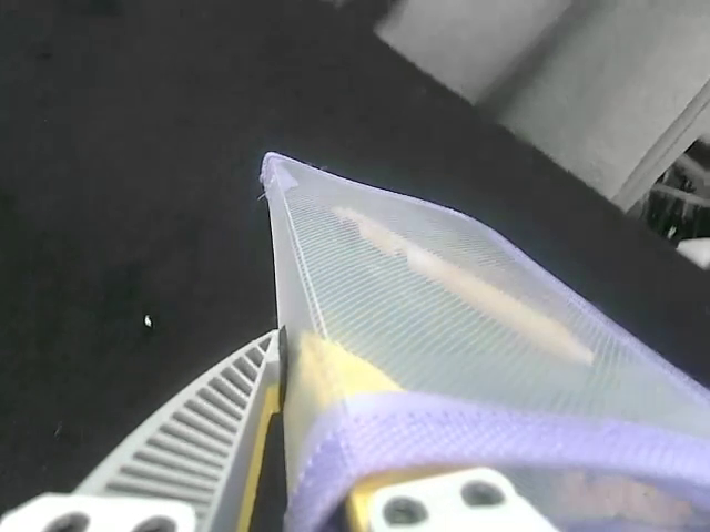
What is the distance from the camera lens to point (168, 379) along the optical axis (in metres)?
0.23

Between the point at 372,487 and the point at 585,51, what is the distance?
20.23 inches

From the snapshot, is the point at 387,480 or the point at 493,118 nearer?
the point at 387,480

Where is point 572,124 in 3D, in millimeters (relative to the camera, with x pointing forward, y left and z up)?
(530, -242, 140)

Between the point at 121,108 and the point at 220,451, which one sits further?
the point at 121,108

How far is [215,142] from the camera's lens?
285mm

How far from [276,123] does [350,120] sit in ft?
0.15

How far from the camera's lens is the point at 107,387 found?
22.3 centimetres

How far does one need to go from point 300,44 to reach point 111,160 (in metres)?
0.14

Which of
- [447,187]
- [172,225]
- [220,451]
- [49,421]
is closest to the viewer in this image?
[220,451]

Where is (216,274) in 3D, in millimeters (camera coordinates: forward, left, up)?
(257, 63, -8)

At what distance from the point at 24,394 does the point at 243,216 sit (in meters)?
0.13

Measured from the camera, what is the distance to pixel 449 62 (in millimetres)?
479

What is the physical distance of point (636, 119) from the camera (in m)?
0.49

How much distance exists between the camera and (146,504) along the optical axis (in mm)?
73

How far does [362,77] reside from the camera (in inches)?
13.01

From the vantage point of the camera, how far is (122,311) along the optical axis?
0.24m

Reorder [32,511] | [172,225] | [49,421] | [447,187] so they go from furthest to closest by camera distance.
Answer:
[447,187] → [172,225] → [49,421] → [32,511]

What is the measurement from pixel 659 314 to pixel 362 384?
291 millimetres

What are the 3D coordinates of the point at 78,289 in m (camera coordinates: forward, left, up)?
(0.236, 0.122, -0.015)

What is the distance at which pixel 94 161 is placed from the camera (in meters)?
0.26

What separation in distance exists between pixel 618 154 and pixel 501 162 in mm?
265

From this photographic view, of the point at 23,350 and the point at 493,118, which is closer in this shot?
the point at 23,350
